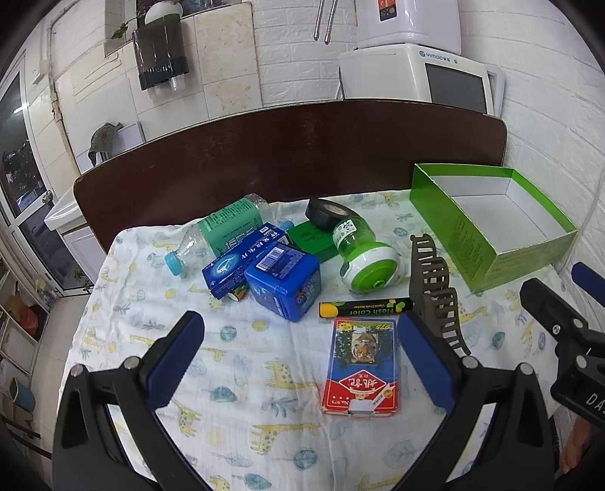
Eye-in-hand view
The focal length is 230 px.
**Question:** From this vantage point, how far off is the plastic bottle at (216,234)? Answer in mm.
**Answer:** 266

**Question:** how far away is the green-white jar at (365,257) from the camera in this shot
Answer in mm.
**Answer:** 202

**Question:** Distance of the black marker box at (365,308) from the lens? Answer in mm.
**Answer:** 212

**Question:** Which is the far one, the card pack at (361,368) or the blue tin at (284,283)?
**Answer:** blue tin

**Question:** How far from the camera would you say the dark wooden headboard at (287,151) is? Answer in mm.
**Answer:** 296

**Question:** The spot at (447,355) closer than the spot at (432,117)?
**Answer:** Yes.

**Question:** From the camera, how far is the spot at (219,134)? Answer in mm.
**Answer:** 266

**Question:** Could you check which is nearer to the camera, the spot at (284,74) or the spot at (365,235)?
**Answer:** spot at (365,235)

